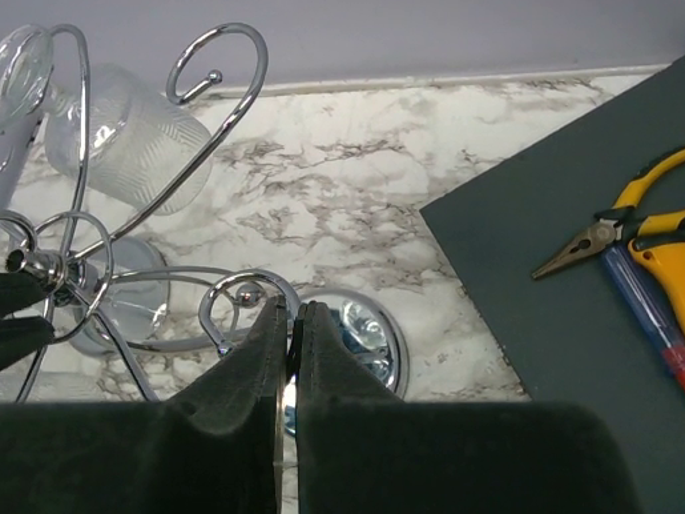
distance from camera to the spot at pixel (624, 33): 47.0 cm
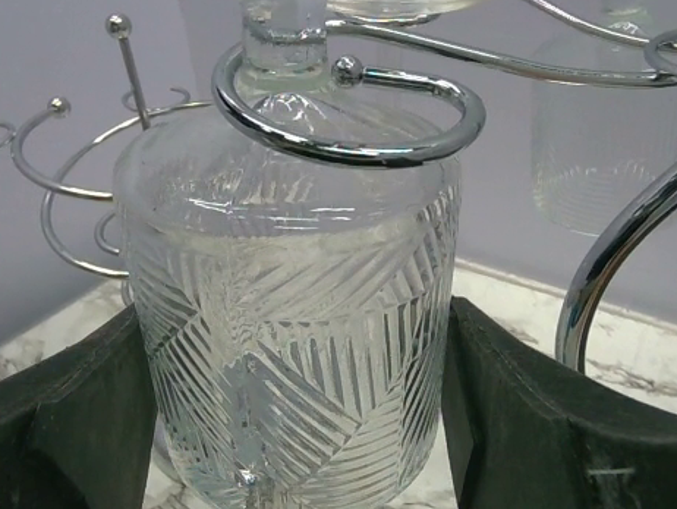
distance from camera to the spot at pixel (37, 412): 8.1 cm
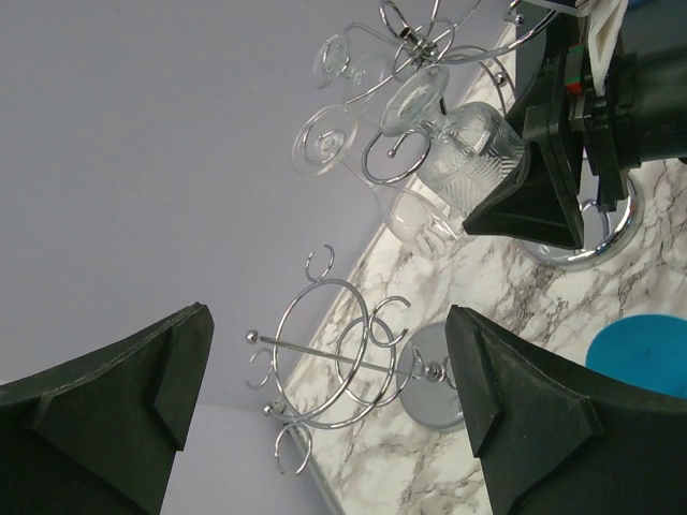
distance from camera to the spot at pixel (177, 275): 64.6 cm
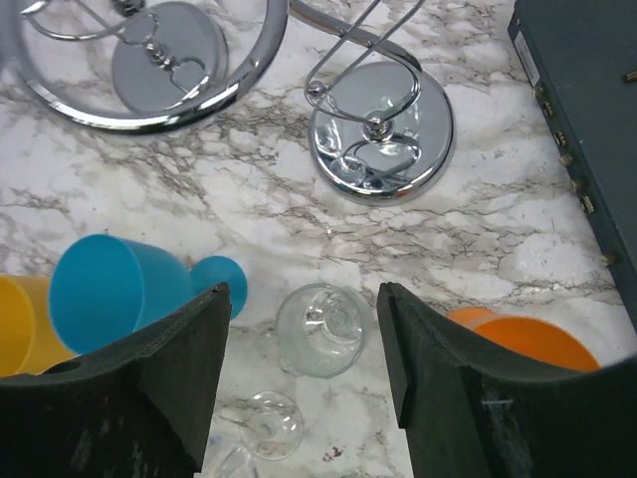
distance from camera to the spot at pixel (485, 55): 38.6 cm
